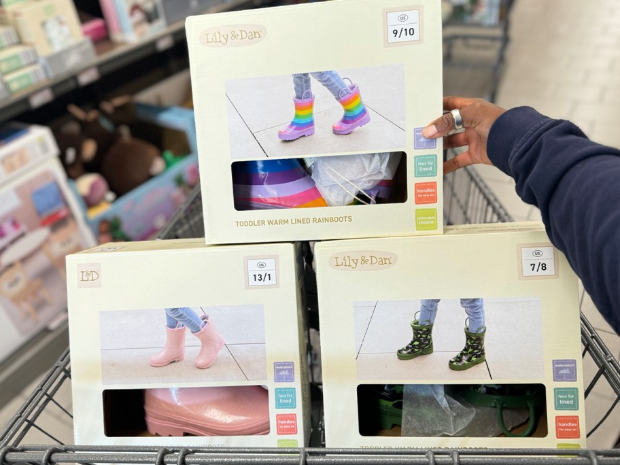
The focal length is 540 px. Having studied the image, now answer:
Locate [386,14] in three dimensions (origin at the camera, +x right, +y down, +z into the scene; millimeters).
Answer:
(100, -284, 708)

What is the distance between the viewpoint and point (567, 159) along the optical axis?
64 cm

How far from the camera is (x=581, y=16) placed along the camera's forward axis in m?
4.68

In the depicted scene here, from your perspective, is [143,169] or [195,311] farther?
[143,169]

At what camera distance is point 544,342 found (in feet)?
2.41

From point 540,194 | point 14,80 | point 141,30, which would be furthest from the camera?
point 141,30

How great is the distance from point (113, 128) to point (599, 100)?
2763 millimetres

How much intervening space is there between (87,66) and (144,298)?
152cm

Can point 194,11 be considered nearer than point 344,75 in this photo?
No

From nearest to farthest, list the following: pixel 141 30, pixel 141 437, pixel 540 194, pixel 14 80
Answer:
pixel 540 194, pixel 141 437, pixel 14 80, pixel 141 30

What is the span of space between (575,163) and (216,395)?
588 millimetres

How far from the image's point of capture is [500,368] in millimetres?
745

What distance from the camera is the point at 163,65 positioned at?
9.27 feet

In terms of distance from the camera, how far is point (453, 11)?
354 cm

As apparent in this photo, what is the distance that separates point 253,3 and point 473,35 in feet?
5.64

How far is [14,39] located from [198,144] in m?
1.48

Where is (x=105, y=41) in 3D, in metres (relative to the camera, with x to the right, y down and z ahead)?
(-0.84, -0.79, 2.23)

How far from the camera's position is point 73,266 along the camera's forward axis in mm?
800

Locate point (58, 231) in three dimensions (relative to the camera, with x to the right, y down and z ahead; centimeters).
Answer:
(-94, 0, 204)

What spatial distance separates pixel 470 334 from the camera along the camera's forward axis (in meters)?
0.73

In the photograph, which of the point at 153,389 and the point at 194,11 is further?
the point at 194,11

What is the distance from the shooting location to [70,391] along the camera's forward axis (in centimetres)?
147

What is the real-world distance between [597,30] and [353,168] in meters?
4.45
